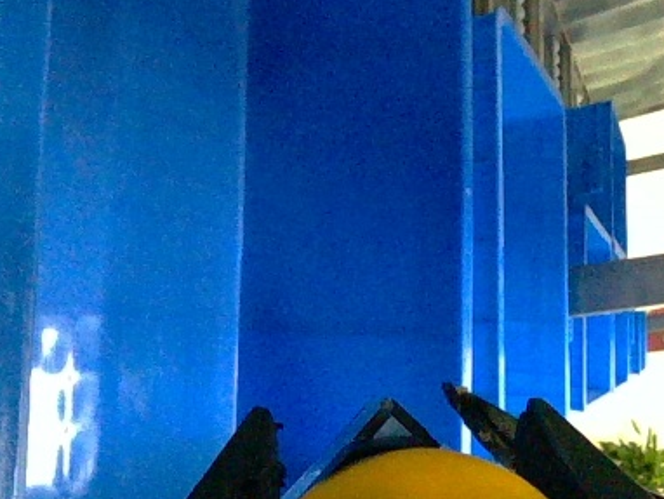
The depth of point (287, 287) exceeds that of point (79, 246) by 110 millimeters.
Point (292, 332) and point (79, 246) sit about 155 millimeters from each other.
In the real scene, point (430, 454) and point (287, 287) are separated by 376 millimeters, point to point.
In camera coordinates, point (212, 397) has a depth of 432 millimeters.
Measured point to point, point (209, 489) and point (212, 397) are 368 millimeters apart.
